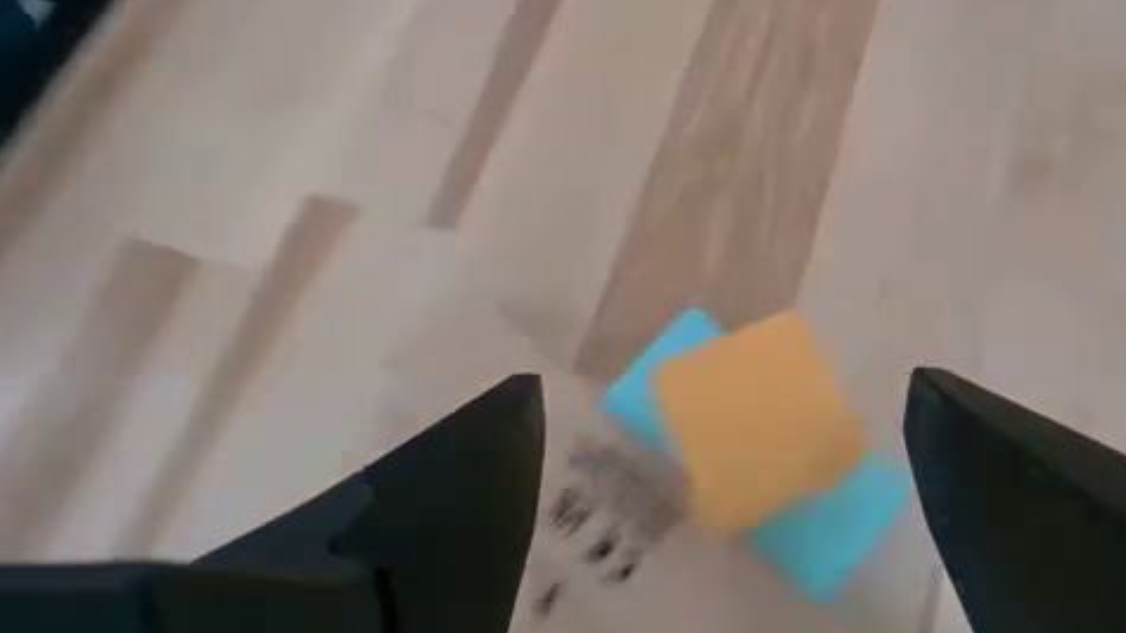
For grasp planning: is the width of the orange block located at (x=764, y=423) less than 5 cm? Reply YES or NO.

YES

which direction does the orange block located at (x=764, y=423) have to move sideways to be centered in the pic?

Left

